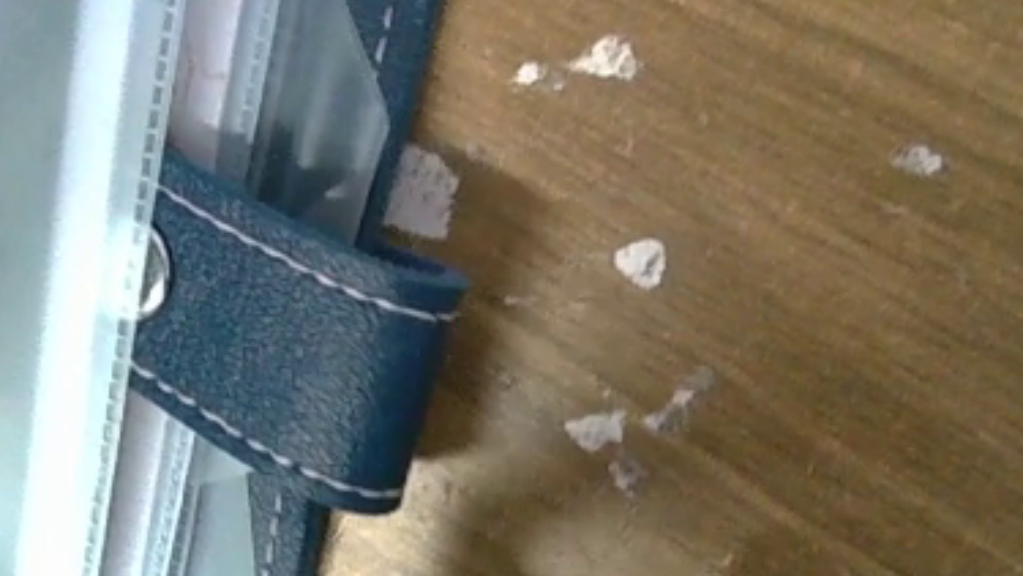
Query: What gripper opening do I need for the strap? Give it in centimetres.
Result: 2.5 centimeters.
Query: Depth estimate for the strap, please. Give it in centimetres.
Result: 9.2 centimeters.
